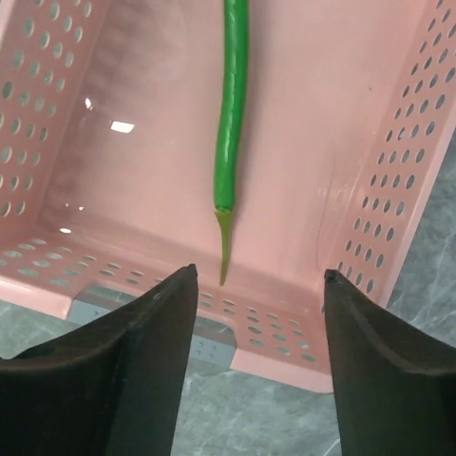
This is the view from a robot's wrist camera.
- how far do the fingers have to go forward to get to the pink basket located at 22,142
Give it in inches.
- Around 3.5 in forward.
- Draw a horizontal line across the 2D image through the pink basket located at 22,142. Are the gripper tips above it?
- No.
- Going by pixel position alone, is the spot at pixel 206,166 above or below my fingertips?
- In the photo, the spot at pixel 206,166 is above the fingertips.
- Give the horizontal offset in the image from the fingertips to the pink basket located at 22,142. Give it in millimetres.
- Around 126 mm left.
